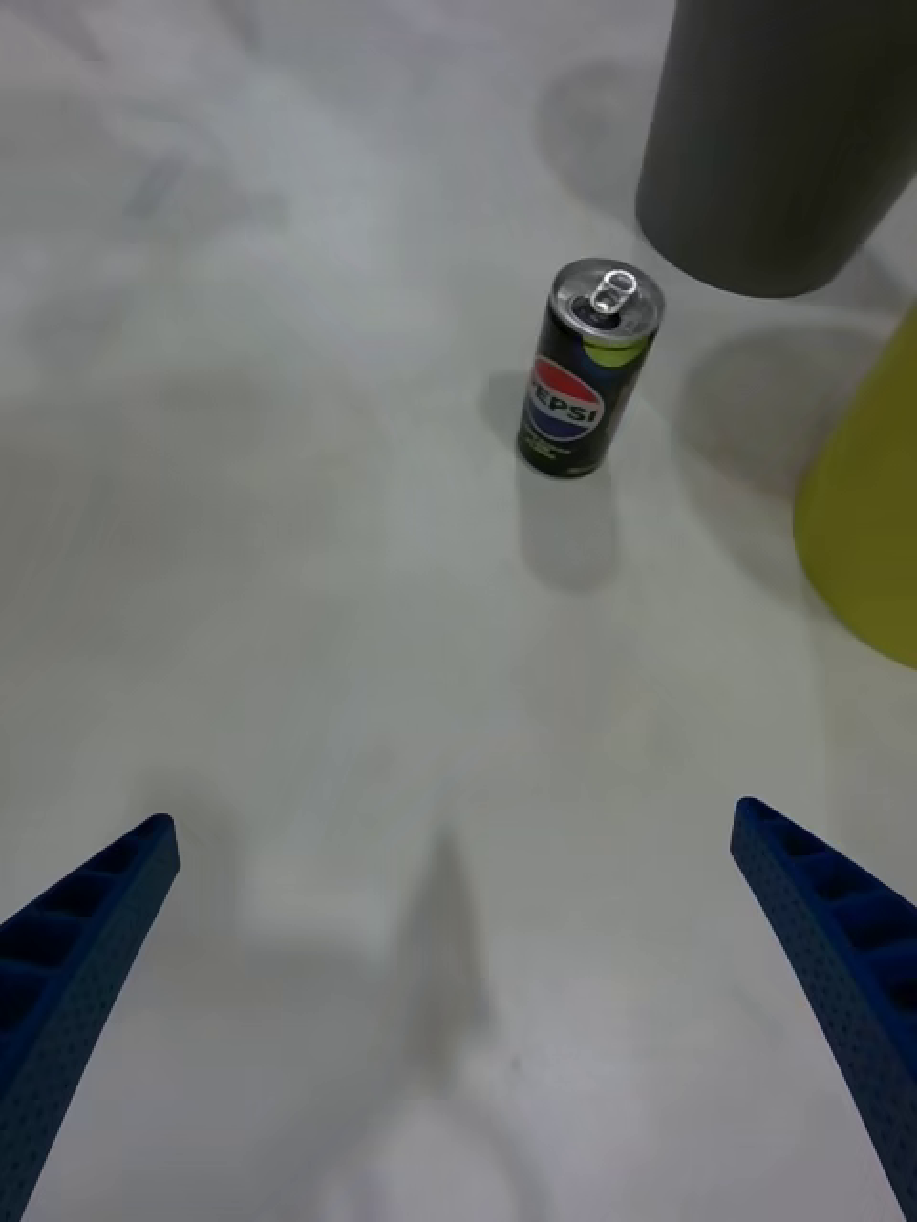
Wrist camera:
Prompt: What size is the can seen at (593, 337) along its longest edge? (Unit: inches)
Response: 4.3

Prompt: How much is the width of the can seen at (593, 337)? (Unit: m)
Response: 0.049

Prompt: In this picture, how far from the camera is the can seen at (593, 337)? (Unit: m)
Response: 0.322

